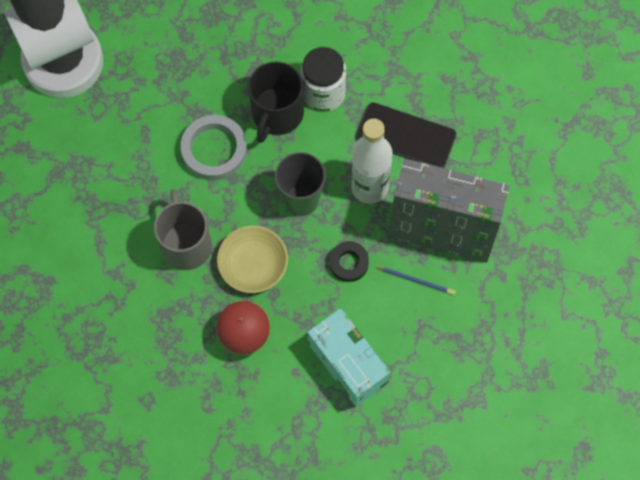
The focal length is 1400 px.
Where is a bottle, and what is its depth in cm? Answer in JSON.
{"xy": [371, 164], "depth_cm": 209.8}
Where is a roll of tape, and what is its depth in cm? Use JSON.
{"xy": [343, 251], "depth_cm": 219.5}
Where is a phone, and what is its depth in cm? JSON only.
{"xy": [412, 135], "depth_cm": 227.0}
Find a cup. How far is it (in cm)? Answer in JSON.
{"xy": [300, 182], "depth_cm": 224.0}
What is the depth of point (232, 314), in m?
2.11
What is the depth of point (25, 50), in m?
2.16
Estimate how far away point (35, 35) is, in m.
2.15
